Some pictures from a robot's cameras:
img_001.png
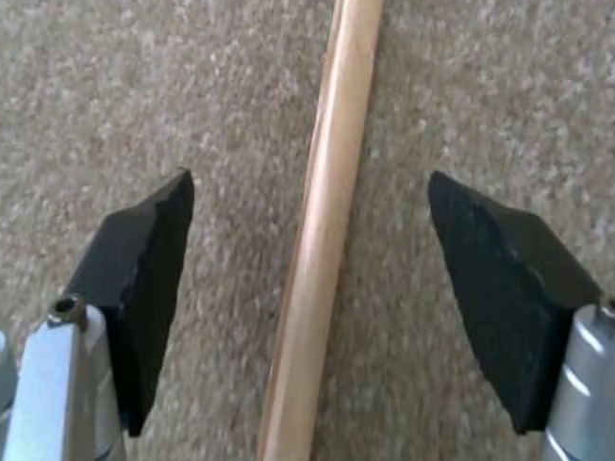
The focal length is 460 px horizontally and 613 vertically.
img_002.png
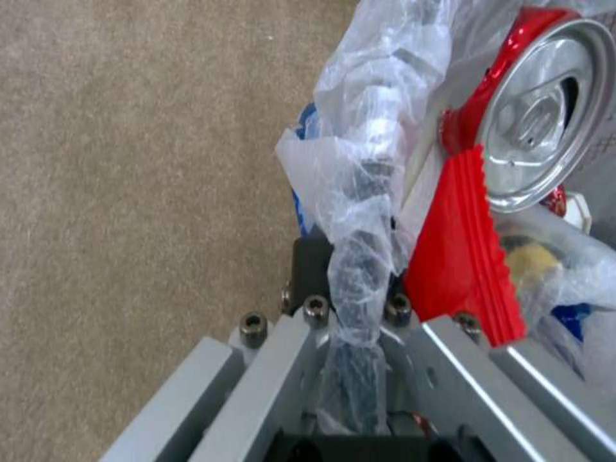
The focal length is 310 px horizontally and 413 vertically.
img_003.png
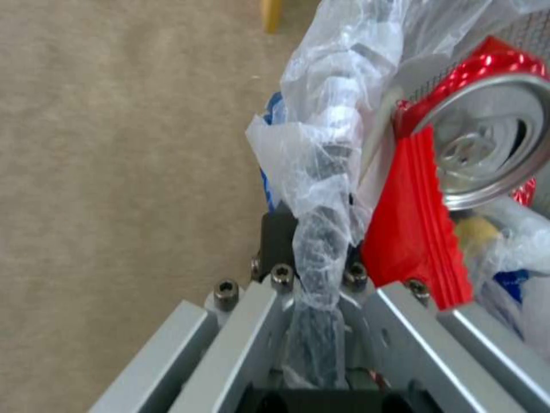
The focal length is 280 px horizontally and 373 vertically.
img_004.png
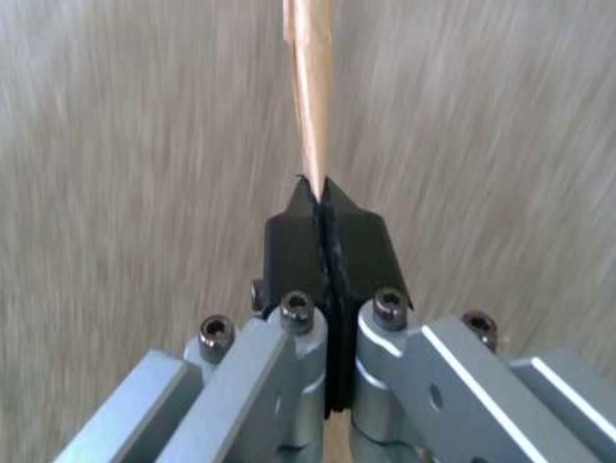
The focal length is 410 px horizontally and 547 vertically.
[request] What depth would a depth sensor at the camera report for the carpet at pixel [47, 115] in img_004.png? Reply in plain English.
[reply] It's 223 mm away.
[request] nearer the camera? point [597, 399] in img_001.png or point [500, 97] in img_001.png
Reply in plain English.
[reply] The nearer one is point [597, 399] in img_001.png.
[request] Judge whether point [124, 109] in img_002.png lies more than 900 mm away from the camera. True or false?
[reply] False.
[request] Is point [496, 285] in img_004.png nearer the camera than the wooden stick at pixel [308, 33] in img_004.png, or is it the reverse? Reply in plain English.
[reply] The wooden stick at pixel [308, 33] in img_004.png is nearer.
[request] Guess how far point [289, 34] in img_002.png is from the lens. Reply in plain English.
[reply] Roughly 526 mm.
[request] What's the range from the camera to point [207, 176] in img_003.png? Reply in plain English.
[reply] Approximately 481 mm.
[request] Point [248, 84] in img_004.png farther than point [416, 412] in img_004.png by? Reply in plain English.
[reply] by 142 mm
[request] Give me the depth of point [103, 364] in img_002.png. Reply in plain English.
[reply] The depth is 341 mm.
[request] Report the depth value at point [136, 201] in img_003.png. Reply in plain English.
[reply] It's 441 mm away.
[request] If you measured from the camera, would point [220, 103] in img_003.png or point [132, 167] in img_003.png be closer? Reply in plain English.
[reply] That's point [132, 167] in img_003.png.
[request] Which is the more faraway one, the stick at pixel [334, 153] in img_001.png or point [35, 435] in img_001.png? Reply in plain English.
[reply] the stick at pixel [334, 153] in img_001.png
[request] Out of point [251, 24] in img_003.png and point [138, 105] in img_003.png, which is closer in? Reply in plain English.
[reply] Point [138, 105] in img_003.png is closer.
